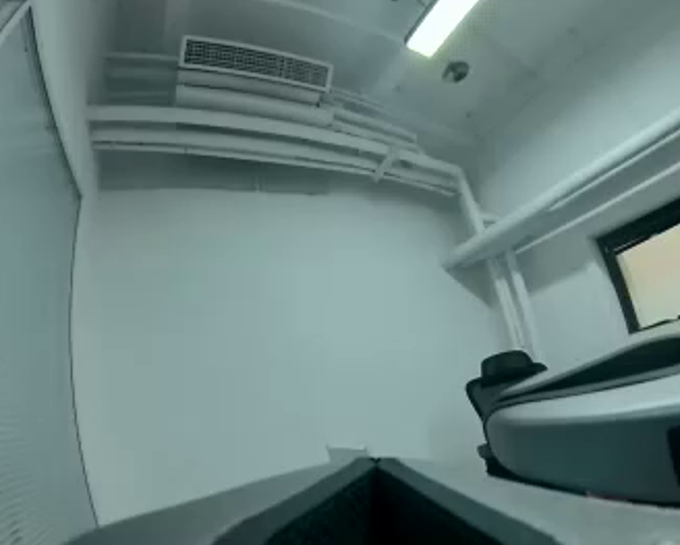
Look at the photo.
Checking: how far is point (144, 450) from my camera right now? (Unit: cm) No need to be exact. About 146 cm
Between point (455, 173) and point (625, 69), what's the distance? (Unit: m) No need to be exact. About 1.99 m
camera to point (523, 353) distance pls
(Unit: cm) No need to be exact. About 173 cm
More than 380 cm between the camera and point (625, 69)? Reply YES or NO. NO
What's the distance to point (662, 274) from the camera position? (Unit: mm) About 1927 mm
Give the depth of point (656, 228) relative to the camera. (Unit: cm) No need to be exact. About 197 cm
